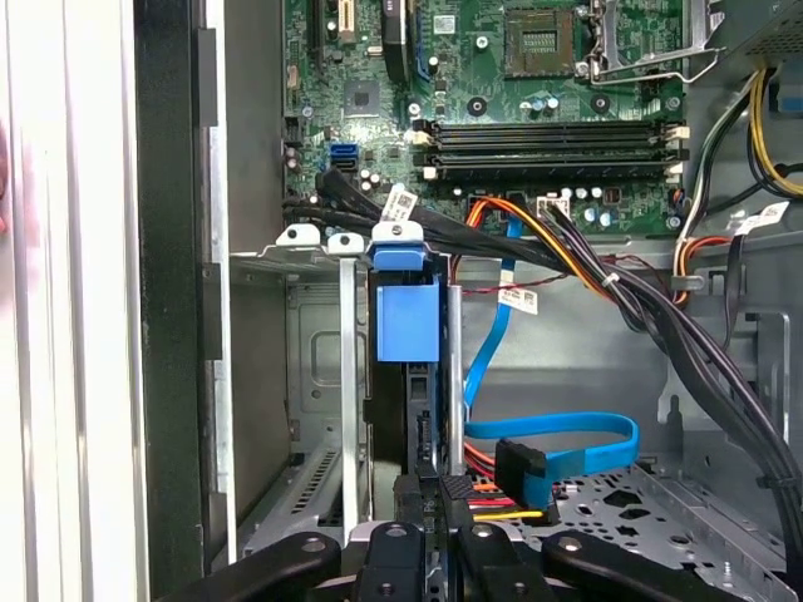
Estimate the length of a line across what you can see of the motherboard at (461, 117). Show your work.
Actual size ≈ 24.3 cm
Endpoints: (285, 117), (683, 117)
Size in the image = 683 - 285 = 398 px
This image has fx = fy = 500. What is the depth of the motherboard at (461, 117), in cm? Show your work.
Distance = focal length * actual size / size in the image = 500 * 24.3 / 398 = 30.5 cm
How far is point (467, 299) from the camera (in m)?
0.325
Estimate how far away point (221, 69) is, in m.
0.162
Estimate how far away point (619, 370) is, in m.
0.323
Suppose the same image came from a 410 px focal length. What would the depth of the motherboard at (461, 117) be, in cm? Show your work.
Distance = focal length * actual size / size in the image = 410 * 24.3 / 398 = 25.0 cm
